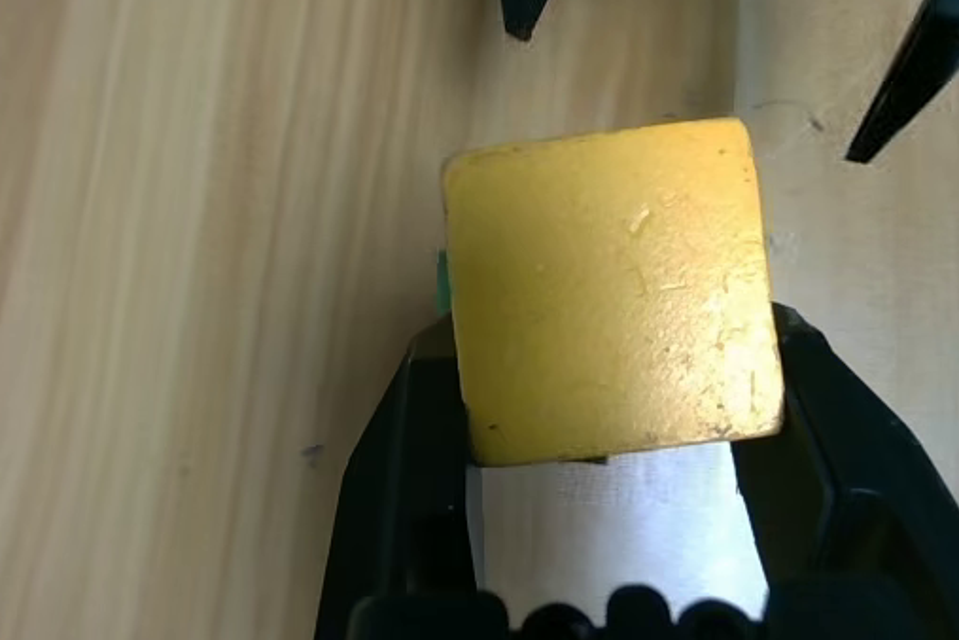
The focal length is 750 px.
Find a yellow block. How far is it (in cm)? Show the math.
Pixel: (608, 256)
Edges: (590, 136), (629, 450)
Apparent size = sqrt((629 - 590)**2 + (450 - 136)**2) = 316 px
True size ~ 4.1 cm
Depth = focal length * true size / apparent size = 750 * 4.1 / 316 = 9.7 cm
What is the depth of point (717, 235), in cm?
9.6
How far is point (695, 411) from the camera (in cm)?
9.4
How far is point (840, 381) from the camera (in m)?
0.096
